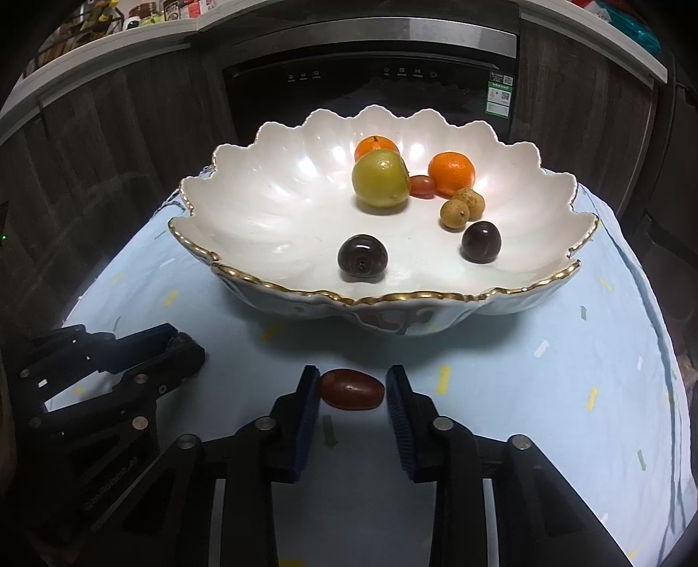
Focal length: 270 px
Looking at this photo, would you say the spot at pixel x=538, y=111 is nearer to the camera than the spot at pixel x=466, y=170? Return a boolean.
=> False
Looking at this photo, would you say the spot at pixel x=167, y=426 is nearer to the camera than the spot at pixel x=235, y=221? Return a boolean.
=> True
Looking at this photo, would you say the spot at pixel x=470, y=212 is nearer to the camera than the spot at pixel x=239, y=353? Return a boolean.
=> False
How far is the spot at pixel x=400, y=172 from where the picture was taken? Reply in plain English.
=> 17.8 centimetres or so.
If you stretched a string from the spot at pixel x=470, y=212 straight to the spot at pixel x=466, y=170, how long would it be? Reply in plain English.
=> Roughly 4.6 centimetres.
